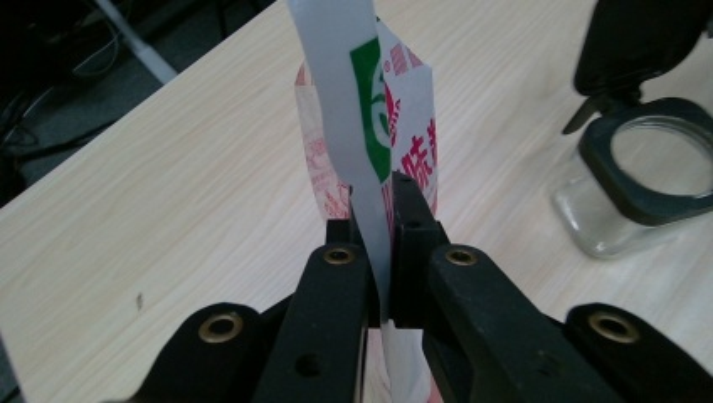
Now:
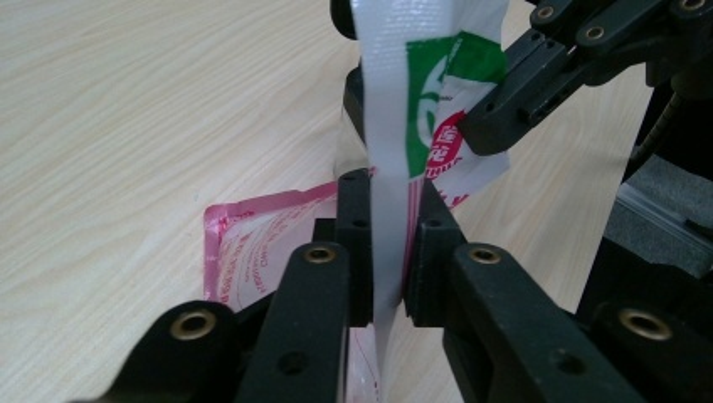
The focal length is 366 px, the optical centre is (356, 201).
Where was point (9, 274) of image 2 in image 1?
hidden
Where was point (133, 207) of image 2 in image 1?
hidden
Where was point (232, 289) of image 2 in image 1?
hidden
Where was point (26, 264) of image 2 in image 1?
hidden
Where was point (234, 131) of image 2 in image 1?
[455, 162]
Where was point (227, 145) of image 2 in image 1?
[452, 175]
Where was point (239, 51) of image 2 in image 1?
[443, 81]
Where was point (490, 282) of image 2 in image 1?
on the gripper
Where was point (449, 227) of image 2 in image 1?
on the gripper
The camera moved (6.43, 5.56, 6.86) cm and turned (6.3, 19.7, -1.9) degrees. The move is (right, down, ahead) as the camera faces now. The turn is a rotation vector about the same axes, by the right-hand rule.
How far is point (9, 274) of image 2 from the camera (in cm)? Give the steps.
Match in image 1: hidden, so can't triangulate
Estimated depth ≈ 19.5 cm
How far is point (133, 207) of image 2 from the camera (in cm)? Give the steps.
Match in image 1: hidden, so can't triangulate
Estimated depth ≈ 22.7 cm
